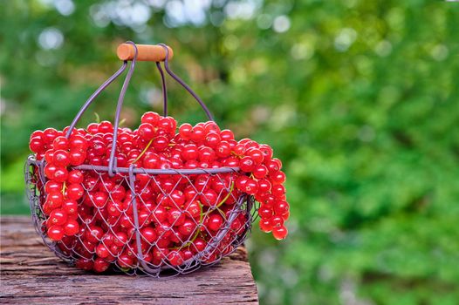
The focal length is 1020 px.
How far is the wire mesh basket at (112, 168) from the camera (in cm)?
65.5
